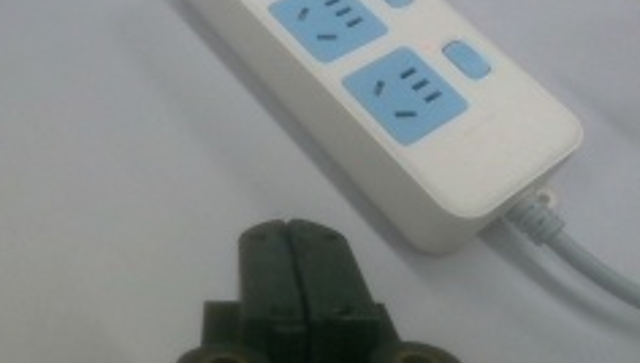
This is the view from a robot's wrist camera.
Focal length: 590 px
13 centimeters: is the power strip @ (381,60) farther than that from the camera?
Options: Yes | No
Yes

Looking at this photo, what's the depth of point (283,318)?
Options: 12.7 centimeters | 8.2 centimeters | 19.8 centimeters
8.2 centimeters

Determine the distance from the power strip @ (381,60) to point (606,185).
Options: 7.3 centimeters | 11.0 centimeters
11.0 centimeters

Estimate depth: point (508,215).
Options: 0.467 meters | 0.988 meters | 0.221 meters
0.221 meters

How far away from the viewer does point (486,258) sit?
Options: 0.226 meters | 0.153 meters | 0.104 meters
0.226 meters

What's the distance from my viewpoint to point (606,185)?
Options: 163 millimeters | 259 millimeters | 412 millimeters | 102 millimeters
259 millimeters

